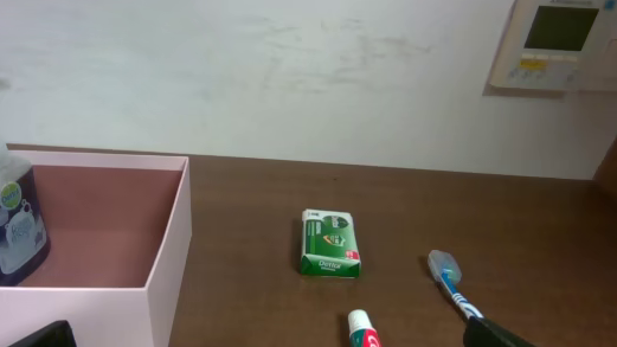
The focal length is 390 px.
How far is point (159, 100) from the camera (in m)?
0.588
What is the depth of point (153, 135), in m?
0.616
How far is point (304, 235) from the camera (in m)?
0.394
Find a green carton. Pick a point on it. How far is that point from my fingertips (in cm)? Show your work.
Where the fingertips would meet: at (259, 342), depth ≈ 9.5 cm
Green carton: at (331, 259), depth ≈ 36.5 cm
Forward = object depth - fingertip depth = 36.5 - 9.5 = 27.0 cm
Right of the fingertips ≈ 6.7 cm
Down from the fingertips ≈ 2.1 cm
Distance = sqrt(forward^2 + right^2 + down^2) = sqrt(27.0^2 + 6.7^2 + 2.1^2) = 27.9 cm
